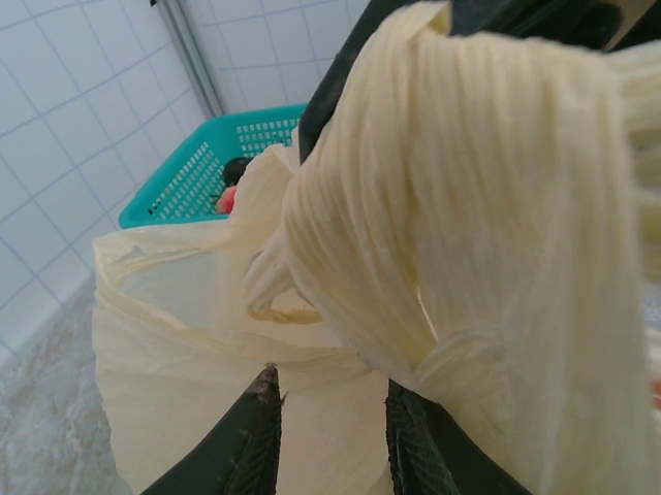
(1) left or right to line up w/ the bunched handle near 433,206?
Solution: Going by the photo, right.
